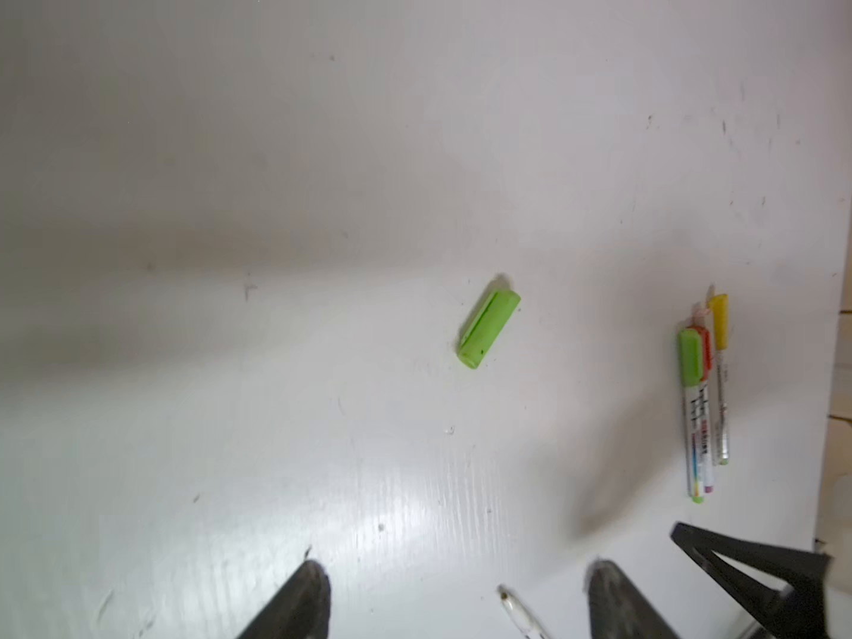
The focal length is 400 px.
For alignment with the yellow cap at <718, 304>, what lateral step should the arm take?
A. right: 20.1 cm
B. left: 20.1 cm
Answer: A.
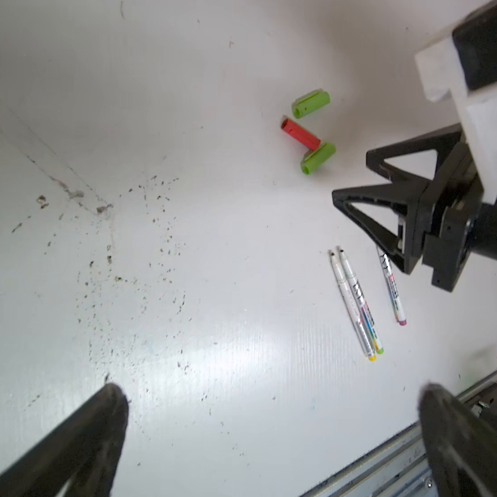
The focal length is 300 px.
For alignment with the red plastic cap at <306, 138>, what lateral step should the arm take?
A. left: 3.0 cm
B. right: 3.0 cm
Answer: B.
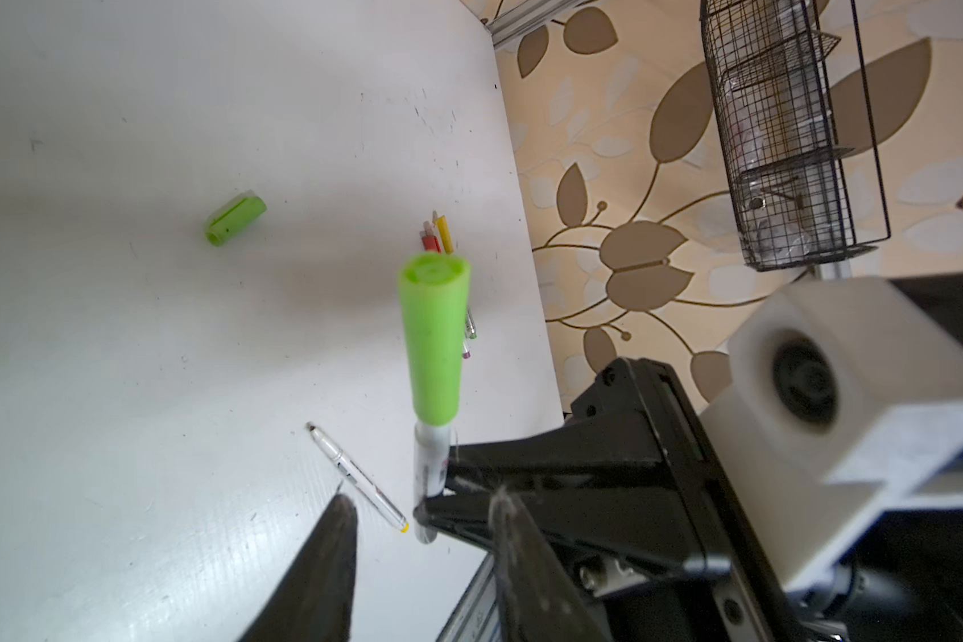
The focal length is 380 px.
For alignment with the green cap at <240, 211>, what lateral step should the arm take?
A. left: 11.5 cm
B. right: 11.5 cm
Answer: A.
